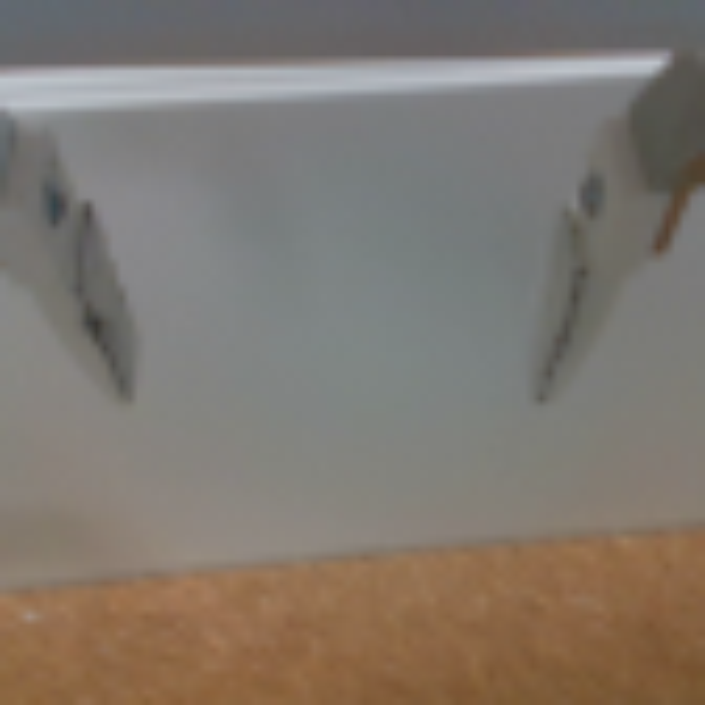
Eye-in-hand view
The distance between the lens and the point at 180,297 is 29.7 centimeters.
With the point at 130,172 set to zero depth, the point at 348,490 sits at 13.4 centimeters.
Of the point at 465,667 and the point at 255,365, nearest the camera position is the point at 255,365.
The distance of the point at 180,297 from the point at 71,532 is about 15.5 centimeters.
The 3D distance between the point at 348,490 and the point at 524,230 comes to 15.6 centimeters.
From the viewpoint of this photo, the point at 71,532 is 39.6 centimeters away.
